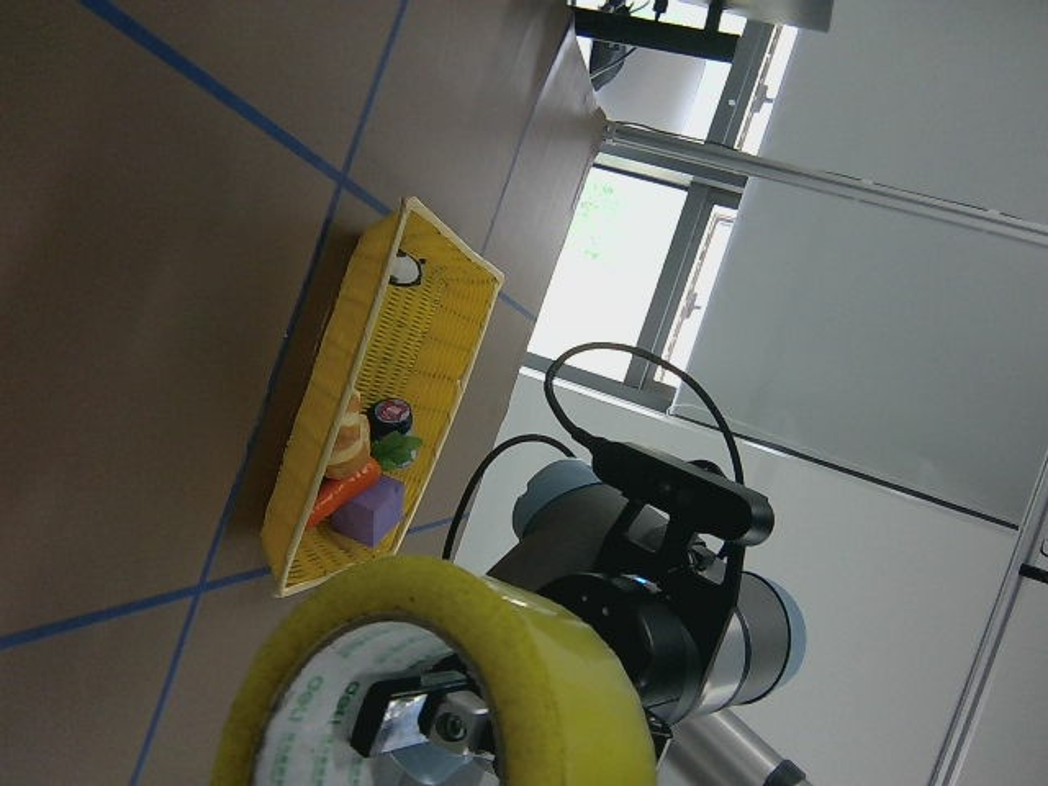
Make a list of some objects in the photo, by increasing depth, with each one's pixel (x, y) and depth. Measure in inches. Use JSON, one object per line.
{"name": "orange toy carrot", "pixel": [333, 493], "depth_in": 31.3}
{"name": "purple cube", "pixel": [367, 518], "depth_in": 33.3}
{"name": "green toy vegetable", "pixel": [395, 451], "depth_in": 33.9}
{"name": "yellow plastic basket", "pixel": [420, 344], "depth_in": 37.4}

